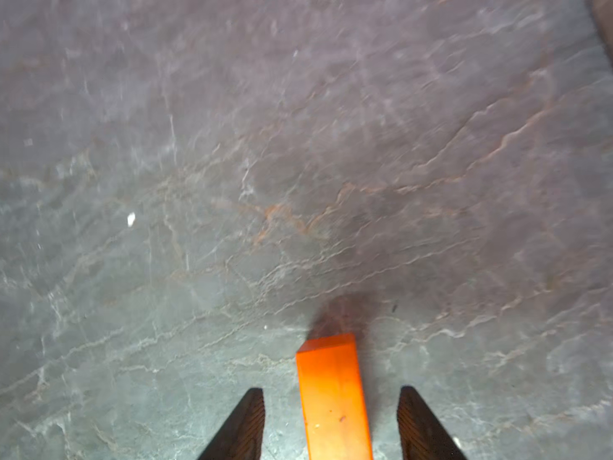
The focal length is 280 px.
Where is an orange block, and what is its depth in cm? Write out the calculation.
Location: (330, 387)
Edges: (304, 417), (365, 408)
Size in pixels = sqrt((365 - 304)**2 + (417 - 408)**2) = 62 px
Physical size ~ 3.0 cm
Depth = focal length * physical size / size in pixels = 280 * 3.0 / 62 = 13.5 cm
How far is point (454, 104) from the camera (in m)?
0.18
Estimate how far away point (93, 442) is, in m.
0.17
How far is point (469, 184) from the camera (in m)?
0.17
